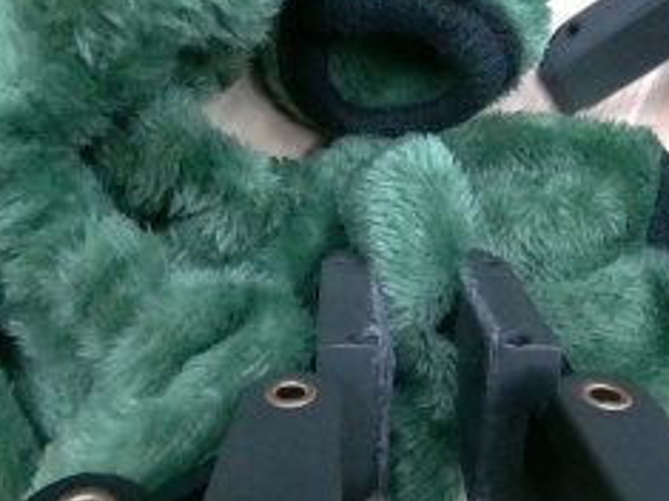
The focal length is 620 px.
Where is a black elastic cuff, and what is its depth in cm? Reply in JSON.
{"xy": [354, 4], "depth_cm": 10.7}
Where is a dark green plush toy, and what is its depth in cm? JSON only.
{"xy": [35, 294], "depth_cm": 8.8}
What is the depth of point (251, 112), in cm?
13.8
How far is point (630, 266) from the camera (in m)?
0.097
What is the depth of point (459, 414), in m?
0.081
